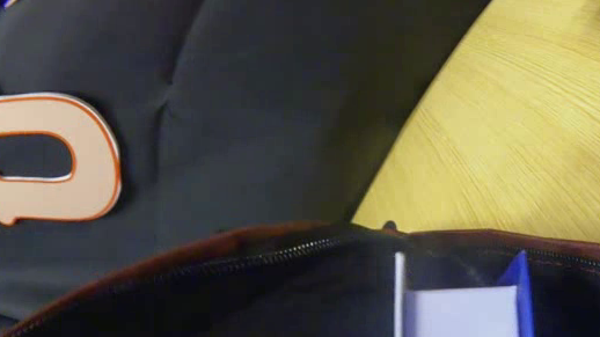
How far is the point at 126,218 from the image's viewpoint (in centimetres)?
52.4

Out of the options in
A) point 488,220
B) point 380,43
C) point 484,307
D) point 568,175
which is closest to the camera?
point 484,307

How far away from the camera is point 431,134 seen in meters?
0.429

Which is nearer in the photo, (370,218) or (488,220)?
(488,220)

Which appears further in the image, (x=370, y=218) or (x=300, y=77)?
(x=370, y=218)

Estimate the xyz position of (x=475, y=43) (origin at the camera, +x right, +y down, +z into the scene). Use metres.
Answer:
(0.188, -0.186, 0.400)

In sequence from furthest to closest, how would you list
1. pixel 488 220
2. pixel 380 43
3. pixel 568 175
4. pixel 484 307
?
pixel 380 43 → pixel 488 220 → pixel 568 175 → pixel 484 307

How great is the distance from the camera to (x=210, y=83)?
0.411 metres

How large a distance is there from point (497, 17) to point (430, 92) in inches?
5.70

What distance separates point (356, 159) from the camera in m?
0.518

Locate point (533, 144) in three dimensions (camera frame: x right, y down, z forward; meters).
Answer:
(0.183, -0.033, 0.262)

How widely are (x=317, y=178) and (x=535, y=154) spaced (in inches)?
12.23

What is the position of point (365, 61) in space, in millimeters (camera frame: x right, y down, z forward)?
(65, -146, 427)

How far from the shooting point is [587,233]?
0.186 m

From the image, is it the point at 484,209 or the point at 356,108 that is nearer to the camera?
the point at 484,209

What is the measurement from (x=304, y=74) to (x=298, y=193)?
0.196 m

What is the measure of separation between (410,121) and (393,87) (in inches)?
2.54

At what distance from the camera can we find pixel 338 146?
499 mm

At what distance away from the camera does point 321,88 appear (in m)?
0.438

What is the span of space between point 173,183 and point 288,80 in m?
0.212

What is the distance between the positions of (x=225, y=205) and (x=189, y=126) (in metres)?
0.152

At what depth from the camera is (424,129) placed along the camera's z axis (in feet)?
1.478

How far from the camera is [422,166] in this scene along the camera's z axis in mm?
428
